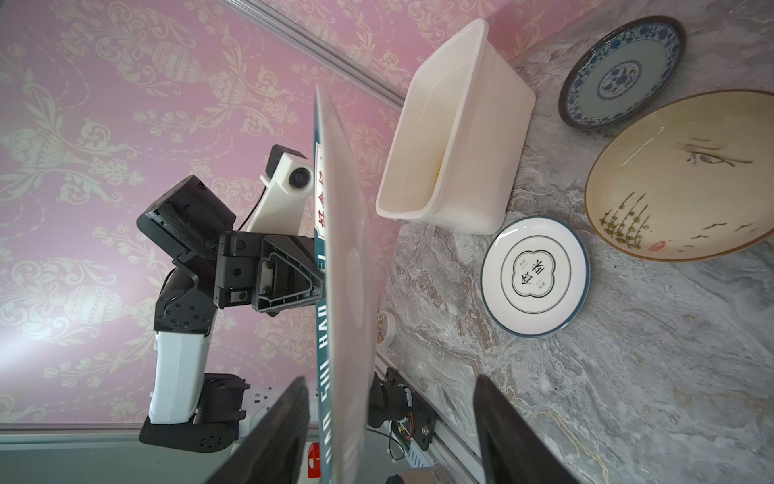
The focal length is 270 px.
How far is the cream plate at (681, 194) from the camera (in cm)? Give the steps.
Physical size ≈ 17.3 cm
Opposite edges: (679, 101), (679, 260)
Size in the image = 260 − 101 = 159 px
Depth = focal length × physical size / size in the image = 270 × 17.3 / 159 = 29.4 cm
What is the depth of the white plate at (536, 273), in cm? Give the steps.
Physical size ≈ 17.6 cm
Opposite edges: (535, 216), (535, 336)
Size in the image = 336 − 216 = 120 px
Depth = focal length × physical size / size in the image = 270 × 17.6 / 120 = 39.6 cm
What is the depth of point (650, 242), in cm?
31.4
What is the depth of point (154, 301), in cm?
65.6
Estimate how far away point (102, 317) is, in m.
0.616
